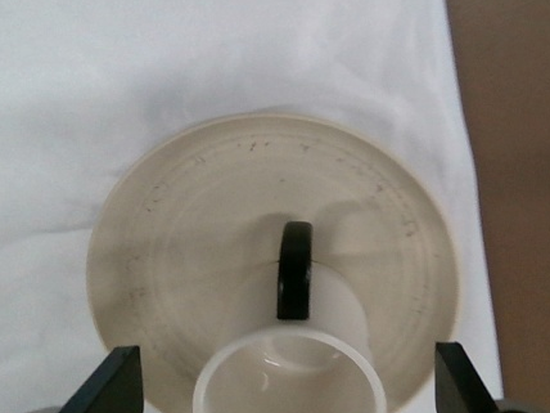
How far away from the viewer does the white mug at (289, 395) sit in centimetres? 34.0 cm
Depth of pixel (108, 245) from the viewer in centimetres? 31.8 cm
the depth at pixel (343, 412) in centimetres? 29.6 cm
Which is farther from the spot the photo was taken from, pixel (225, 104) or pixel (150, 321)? Pixel (150, 321)
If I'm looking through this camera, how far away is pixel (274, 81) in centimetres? 28.7 cm
